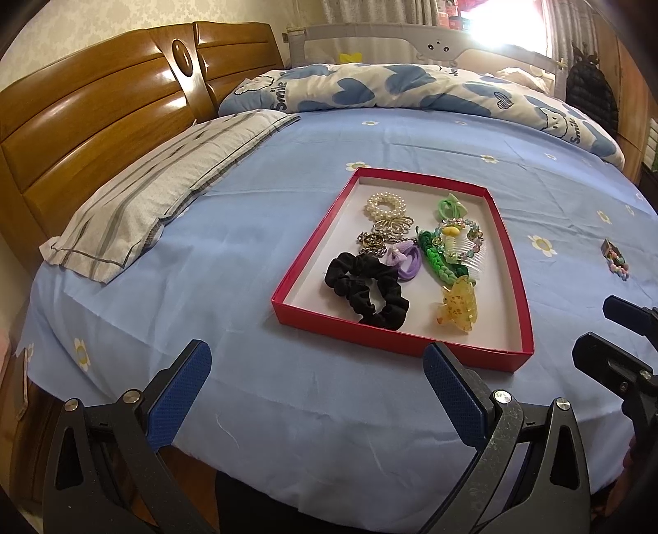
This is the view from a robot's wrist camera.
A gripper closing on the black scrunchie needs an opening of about 7.5 centimetres.
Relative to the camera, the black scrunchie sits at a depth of 23.0 centimetres.
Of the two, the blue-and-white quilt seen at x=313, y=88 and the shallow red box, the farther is the blue-and-white quilt.
